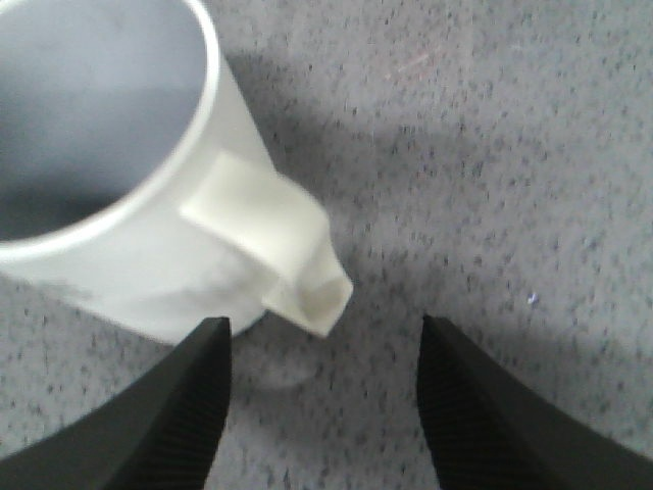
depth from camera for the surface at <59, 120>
15.1 centimeters

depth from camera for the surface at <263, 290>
16.7 centimeters

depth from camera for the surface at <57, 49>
14.0 centimeters

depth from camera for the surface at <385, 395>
17.0 centimeters

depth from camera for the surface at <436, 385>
9.2 centimeters

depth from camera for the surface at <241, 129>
11.9 centimeters

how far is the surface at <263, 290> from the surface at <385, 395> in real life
5.4 centimeters

